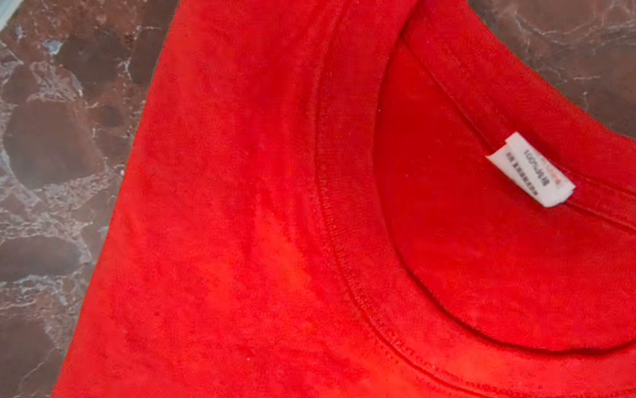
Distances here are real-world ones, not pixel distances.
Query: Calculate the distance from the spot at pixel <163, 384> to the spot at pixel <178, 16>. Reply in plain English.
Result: Taking depth into account, the spot at pixel <163, 384> and the spot at pixel <178, 16> are 12.3cm apart.
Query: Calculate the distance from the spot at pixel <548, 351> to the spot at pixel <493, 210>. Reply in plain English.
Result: Taking depth into account, the spot at pixel <548, 351> and the spot at pixel <493, 210> are 5.3cm apart.
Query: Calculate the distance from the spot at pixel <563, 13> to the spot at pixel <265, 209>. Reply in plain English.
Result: Taking depth into account, the spot at pixel <563, 13> and the spot at pixel <265, 209> are 13.6cm apart.
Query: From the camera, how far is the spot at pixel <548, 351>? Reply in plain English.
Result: Seen from the camera, the spot at pixel <548, 351> lies at a depth of 15.1cm.
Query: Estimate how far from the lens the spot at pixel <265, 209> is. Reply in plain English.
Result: The distance between the lens and the spot at pixel <265, 209> is 16.0cm.
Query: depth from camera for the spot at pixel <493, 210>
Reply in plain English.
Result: The spot at pixel <493, 210> appears at a camera distance of 15.5cm.
